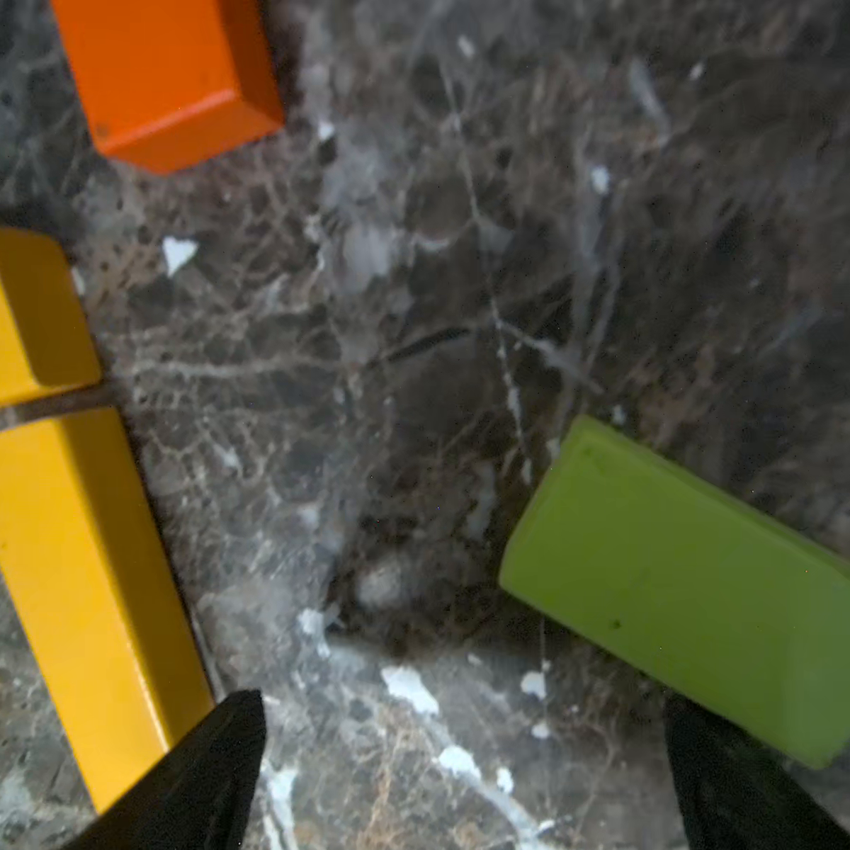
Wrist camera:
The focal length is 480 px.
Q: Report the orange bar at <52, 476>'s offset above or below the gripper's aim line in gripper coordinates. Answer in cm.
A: 3.8 centimeters up
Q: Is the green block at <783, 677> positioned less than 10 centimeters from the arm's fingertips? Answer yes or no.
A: yes
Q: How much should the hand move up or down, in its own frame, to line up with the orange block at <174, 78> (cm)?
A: 10.2 centimeters up
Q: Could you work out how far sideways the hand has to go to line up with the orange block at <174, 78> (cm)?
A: 4.7 centimeters left
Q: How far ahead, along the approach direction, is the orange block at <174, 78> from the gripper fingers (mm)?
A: 29 millimeters
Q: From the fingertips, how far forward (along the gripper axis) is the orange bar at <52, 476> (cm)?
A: 2.0 centimeters
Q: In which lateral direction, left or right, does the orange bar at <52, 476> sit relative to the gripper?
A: left
